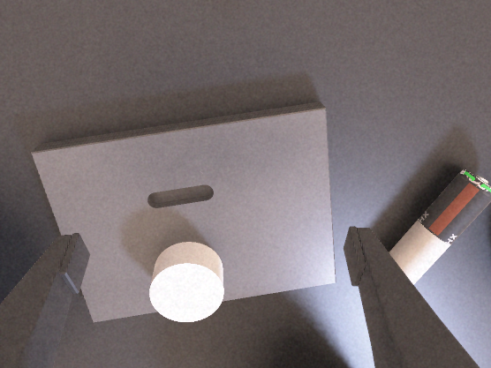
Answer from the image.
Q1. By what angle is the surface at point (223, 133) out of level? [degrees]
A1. 0 deg

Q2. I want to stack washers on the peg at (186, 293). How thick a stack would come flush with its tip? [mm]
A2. 16 millimeters

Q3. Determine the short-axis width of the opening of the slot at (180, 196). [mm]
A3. 8 millimeters

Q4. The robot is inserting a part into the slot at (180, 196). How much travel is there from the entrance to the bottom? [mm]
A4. 5 millimeters

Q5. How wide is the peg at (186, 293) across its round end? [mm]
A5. 33 millimeters

